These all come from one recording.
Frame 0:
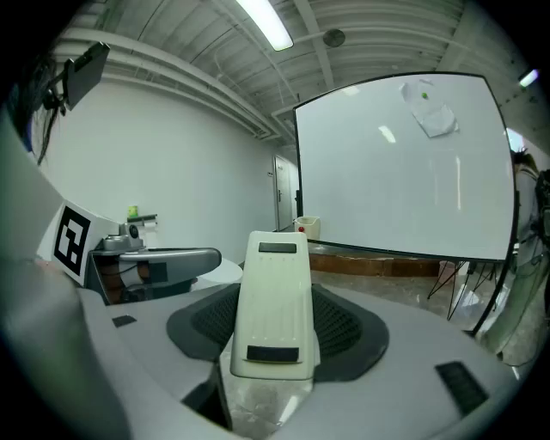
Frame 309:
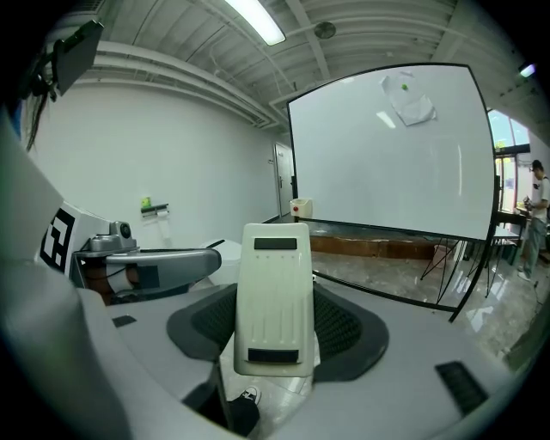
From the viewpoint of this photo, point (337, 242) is 190.4 centimetres away.
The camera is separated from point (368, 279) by 130.8 centimetres.
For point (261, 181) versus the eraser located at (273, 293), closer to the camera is the eraser located at (273, 293).
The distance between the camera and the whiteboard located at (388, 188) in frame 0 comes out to 47.2 centimetres.
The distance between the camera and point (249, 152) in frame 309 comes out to 243.4 centimetres.
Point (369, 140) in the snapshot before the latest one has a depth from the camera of 48.4 centimetres.
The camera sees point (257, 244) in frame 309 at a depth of 9.1 centimetres.
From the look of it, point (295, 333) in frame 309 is 6.9 centimetres from the camera.
